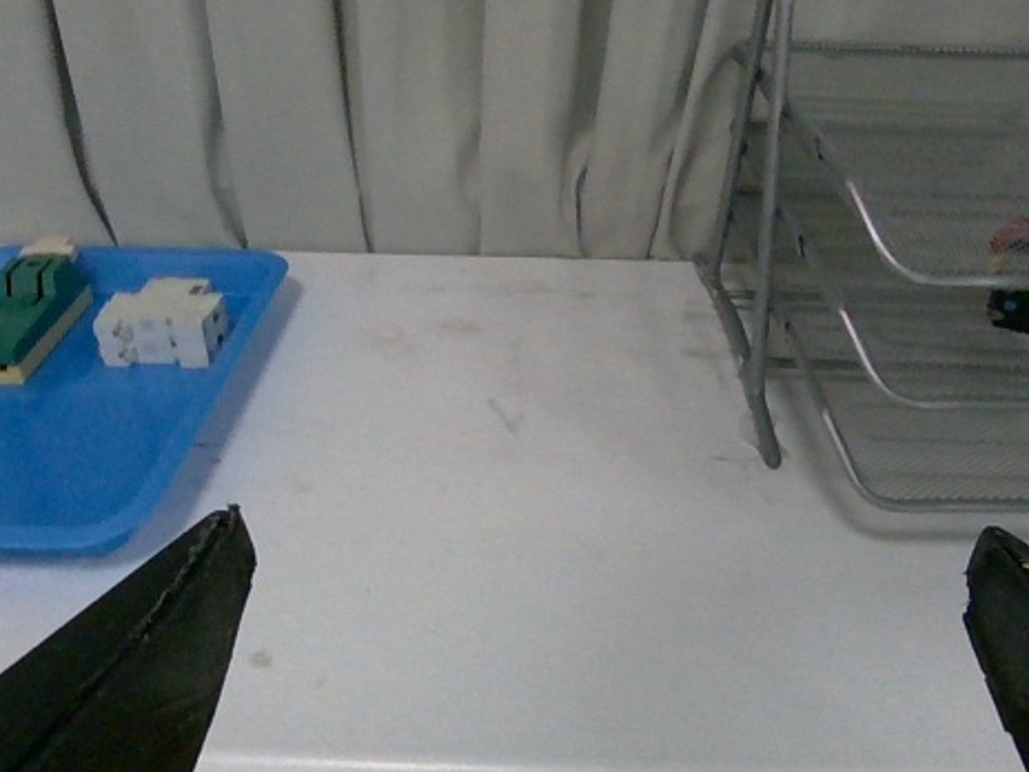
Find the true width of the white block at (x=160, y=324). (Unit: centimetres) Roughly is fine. Roughly 9 centimetres
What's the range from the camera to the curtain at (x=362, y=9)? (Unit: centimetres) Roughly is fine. Roughly 63 centimetres
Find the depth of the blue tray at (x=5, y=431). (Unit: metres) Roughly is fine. Roughly 0.54 metres
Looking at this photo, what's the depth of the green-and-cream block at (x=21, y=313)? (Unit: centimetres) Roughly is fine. Roughly 60 centimetres
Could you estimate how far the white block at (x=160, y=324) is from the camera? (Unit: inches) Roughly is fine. Roughly 23 inches
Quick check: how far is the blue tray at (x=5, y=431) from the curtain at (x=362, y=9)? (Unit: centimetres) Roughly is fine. Roughly 37 centimetres
